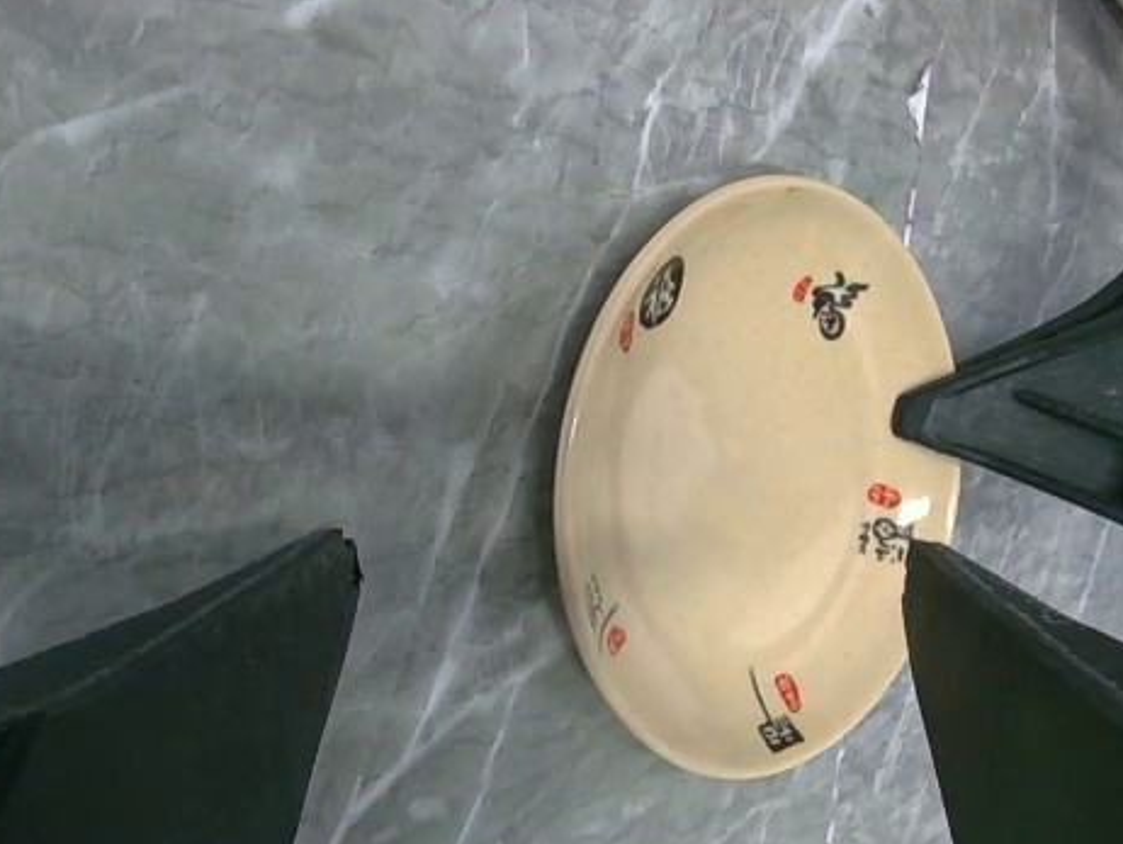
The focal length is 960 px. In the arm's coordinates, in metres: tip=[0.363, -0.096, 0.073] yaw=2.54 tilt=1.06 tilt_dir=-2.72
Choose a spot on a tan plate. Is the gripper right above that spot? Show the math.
Tan plate: pixel (742, 499)
Where the gripper would land: (432, 520)
Error right in the picture ≈ 0.089 m
Error up in the picture ≈ -0.001 m
Picture right, in the arm's axes = (cos(yaw), sin(yaw)) = (cos(2.54), sin(2.54)) = (-0.824, 0.566)
Picture up, in the arm's axes = (-sin(yaw), cos(yaw)) = (-0.566, -0.824)
Move = error right * picture right + error up * picture up = 0.089 * (-0.824, 0.566) + (-0.001) * (-0.566, -0.824) = (-0.073, 0.051) m
Goal = tip + move = (0.363, -0.096) + (-0.073, 0.051) = (0.290, -0.045) m
Distance to move = sqrt((-0.073)^2 + 0.051^2) = 0.089 m
Lined up (within 0.02 m)? 0.089 >= 0.02, so no
